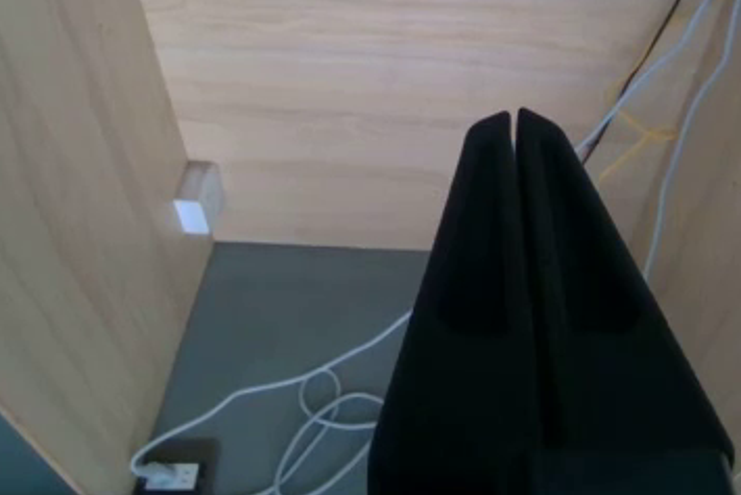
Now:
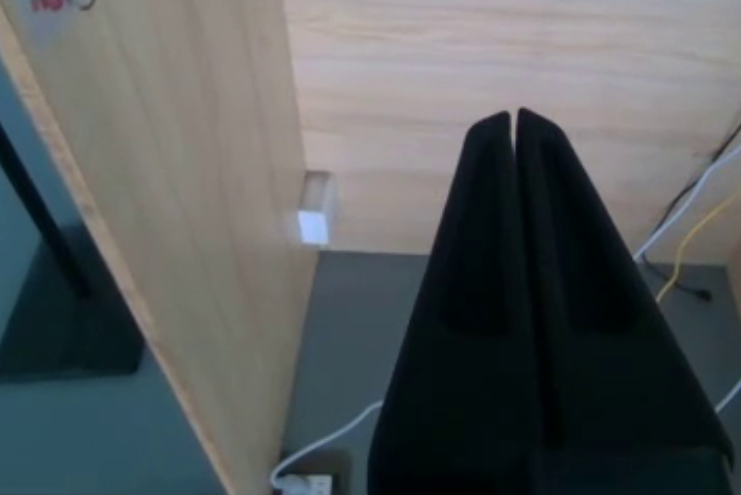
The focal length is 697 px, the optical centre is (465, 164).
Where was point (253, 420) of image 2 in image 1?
[99, 403]
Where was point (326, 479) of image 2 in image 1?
[193, 467]
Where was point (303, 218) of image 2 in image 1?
[181, 208]
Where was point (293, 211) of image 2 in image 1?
[166, 202]
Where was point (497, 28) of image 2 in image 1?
[353, 17]
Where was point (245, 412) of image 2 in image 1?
[84, 393]
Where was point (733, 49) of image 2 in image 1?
[592, 39]
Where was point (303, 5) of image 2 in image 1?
out of view
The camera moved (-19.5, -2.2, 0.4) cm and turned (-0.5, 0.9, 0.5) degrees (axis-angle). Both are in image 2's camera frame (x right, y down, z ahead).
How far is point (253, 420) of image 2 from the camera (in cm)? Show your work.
Same point in image 1: (99, 403)
Lens distortion: small
Without the rotation = (99, 403) rotated by (0.5, -0.9, -0.5) degrees = (88, 401)
Disparity in x = 88 - 253 = -165 px
Pixels from centre = 88 - 465 = -377 px
Depth = (focal length * move right - pixels from centre * move ahead) / disparity = (697 * (-19.5) - (-377) * 0.4) / (-165) = (-13591.5 - (-150.8)) / (-165) = -13440.7 / (-165) = 81.5 cm
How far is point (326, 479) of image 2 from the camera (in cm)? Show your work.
Same point in image 1: (193, 467)
Lens distortion: small
Without the rotation = (193, 467) rotated by (0.5, -0.9, -0.5) degrees = (184, 464)
Disparity in x = 184 - 326 = -142 px
Pixels from centre = 184 - 465 = -281 px
Depth = (focal length * move right - pixels from centre * move ahead) / disparity = (697 * (-19.5) - (-281) * 0.4) / (-142) = (-13591.5 - (-112.4)) / (-142) = -13479.1 / (-142) = 94.9 cm
